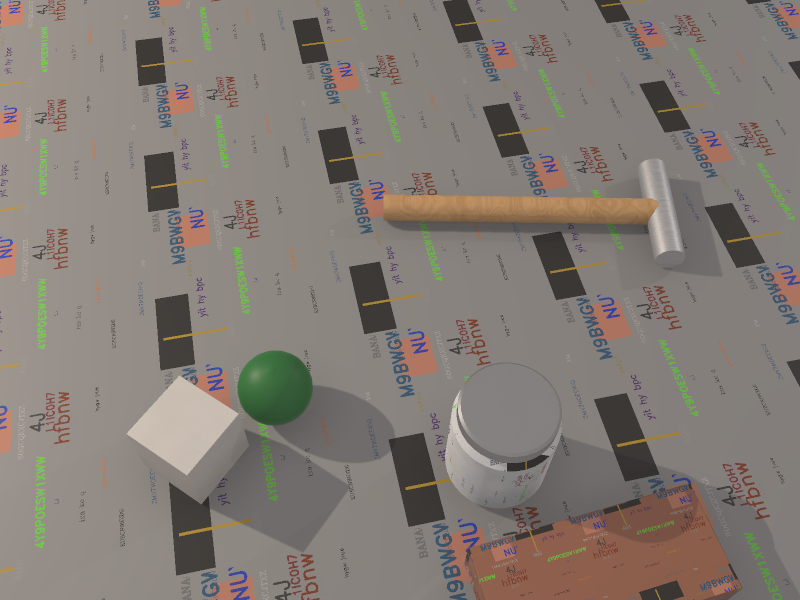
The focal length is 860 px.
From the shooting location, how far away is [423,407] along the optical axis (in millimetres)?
709

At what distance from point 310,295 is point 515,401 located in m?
0.242

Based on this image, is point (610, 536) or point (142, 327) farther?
point (142, 327)

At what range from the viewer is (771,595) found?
0.630m

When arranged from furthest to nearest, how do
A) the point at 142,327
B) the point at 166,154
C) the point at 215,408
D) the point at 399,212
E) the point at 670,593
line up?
the point at 166,154 > the point at 399,212 > the point at 142,327 > the point at 215,408 > the point at 670,593

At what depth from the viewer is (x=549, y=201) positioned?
800 millimetres

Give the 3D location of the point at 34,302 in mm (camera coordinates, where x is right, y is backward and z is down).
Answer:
(-321, -759, 2)

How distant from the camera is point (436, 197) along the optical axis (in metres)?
0.800

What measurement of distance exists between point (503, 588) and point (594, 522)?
3.27 inches

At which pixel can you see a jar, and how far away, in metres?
[502,434], 0.589 metres

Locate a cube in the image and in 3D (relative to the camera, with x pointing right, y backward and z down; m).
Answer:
[189,439], at (-0.153, -0.627, 0.101)

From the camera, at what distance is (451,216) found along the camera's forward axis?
80.0cm

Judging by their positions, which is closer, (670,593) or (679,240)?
(670,593)

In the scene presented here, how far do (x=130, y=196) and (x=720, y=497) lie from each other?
588 millimetres

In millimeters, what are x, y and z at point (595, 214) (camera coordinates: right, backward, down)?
(181, -799, -79)

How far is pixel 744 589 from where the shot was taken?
632 millimetres

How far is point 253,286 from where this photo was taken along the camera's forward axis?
77.2cm

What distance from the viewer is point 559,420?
59.6 cm

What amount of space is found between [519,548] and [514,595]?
1.30 inches
